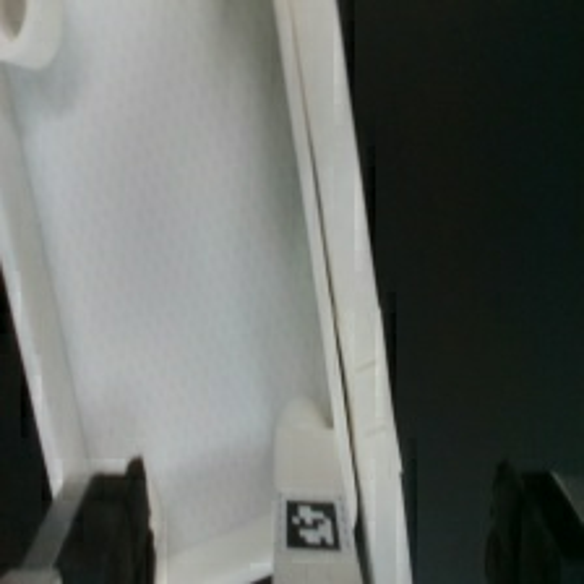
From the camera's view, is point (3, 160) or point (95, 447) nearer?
point (3, 160)

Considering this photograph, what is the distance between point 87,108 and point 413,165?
0.571 feet

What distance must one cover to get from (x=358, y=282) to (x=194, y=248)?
8.9 centimetres

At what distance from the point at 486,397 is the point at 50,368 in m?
0.241

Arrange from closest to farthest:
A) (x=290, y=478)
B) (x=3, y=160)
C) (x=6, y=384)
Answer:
(x=290, y=478)
(x=3, y=160)
(x=6, y=384)

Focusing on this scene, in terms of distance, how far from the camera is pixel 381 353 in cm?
21.1

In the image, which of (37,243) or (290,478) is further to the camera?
(37,243)

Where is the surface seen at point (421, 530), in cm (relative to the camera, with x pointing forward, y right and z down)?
(25.1, 7.6, 8.3)

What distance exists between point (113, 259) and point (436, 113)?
181 millimetres

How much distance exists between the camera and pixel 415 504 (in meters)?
0.249

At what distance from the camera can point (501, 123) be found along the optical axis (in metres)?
0.228

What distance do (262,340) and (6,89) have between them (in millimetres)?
150

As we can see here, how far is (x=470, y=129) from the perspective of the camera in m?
0.227

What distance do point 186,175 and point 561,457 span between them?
0.239m

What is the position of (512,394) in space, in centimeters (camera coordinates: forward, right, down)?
(24.4, 12.8, 3.6)

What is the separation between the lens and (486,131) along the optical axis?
22.8cm

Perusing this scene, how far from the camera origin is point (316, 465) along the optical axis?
0.617ft

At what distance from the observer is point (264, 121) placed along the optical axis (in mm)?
220

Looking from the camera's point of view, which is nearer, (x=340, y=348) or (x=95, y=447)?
(x=340, y=348)

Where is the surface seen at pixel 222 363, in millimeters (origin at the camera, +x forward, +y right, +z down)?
(233, -41, 24)

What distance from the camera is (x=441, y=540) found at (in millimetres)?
253

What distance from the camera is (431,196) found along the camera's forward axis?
23.0cm

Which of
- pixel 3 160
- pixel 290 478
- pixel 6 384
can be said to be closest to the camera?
pixel 290 478
